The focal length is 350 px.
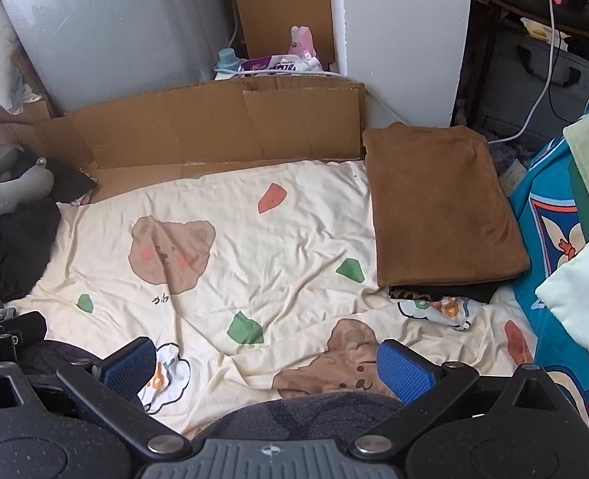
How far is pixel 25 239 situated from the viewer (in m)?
0.689

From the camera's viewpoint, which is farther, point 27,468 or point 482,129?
point 482,129

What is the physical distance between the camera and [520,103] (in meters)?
0.771

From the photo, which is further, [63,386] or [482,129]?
[482,129]

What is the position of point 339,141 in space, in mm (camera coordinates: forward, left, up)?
(783, -102, 222)

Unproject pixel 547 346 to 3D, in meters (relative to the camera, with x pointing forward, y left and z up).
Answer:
(0.413, -0.380, -0.150)

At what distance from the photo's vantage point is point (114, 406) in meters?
0.067

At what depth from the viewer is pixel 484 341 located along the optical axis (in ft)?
1.751

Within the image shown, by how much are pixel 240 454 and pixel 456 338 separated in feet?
1.936

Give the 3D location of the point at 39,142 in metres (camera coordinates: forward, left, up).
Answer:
(0.824, 0.743, 0.303)

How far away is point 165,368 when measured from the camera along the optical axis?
584 mm

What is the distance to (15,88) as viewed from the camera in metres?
0.660

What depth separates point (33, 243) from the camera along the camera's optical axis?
695 millimetres

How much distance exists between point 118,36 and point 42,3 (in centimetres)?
23.1

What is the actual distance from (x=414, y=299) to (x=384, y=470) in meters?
0.576

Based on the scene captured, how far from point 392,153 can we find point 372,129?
0.086 metres

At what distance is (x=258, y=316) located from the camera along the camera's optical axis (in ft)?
2.060

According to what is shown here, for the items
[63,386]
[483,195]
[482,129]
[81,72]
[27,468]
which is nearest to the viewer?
[27,468]

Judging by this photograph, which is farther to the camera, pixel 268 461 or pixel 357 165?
pixel 357 165

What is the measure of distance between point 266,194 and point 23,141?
763mm

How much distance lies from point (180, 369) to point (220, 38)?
2.795ft

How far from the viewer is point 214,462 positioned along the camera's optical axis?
52 mm

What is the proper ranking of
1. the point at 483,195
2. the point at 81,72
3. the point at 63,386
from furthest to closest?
1. the point at 81,72
2. the point at 483,195
3. the point at 63,386
